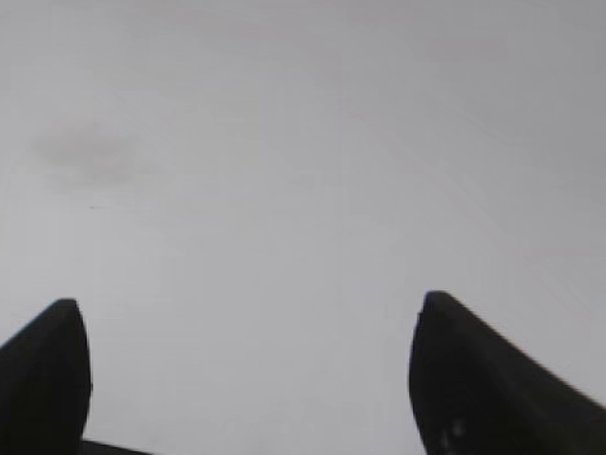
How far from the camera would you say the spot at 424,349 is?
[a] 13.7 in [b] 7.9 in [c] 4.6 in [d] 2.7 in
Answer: [c] 4.6 in
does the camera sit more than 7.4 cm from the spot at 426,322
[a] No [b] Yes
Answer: [b] Yes
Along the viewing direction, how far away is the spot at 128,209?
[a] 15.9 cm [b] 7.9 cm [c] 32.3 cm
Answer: [c] 32.3 cm
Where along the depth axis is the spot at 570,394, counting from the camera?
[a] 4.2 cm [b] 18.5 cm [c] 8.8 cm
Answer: [c] 8.8 cm
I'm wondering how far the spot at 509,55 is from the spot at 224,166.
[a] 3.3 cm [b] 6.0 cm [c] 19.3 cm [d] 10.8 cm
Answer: [c] 19.3 cm
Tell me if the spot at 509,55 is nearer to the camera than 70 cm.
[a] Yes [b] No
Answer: [a] Yes
